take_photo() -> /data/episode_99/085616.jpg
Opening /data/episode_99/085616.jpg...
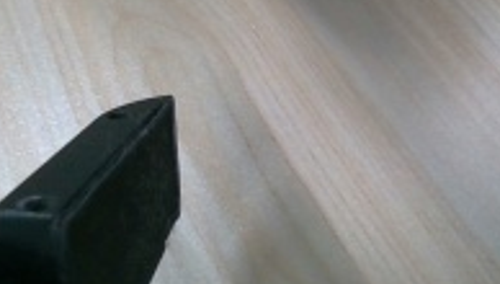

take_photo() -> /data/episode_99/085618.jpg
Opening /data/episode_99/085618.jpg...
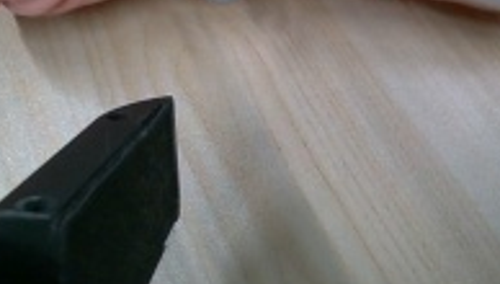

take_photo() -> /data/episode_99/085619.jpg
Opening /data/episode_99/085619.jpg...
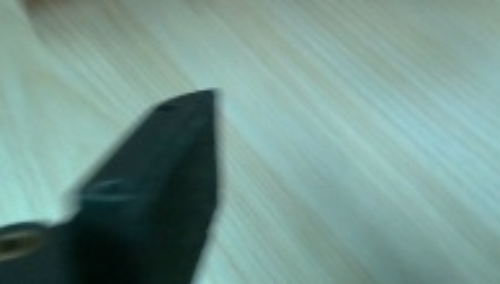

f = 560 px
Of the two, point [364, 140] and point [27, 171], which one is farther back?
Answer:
Point [27, 171] is the farther one.
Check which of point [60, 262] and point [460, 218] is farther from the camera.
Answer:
My answer is point [460, 218].
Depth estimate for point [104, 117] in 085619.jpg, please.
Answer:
Around 174 mm.
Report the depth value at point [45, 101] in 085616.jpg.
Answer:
Maybe 143 mm.
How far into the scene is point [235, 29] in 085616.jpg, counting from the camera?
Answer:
138 mm or so.
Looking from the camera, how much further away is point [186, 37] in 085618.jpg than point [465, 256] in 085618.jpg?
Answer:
My estimate is 30 mm.
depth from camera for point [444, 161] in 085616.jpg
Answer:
Point [444, 161] in 085616.jpg sits about 117 mm away.
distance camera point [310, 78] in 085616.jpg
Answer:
Looks like 130 mm.
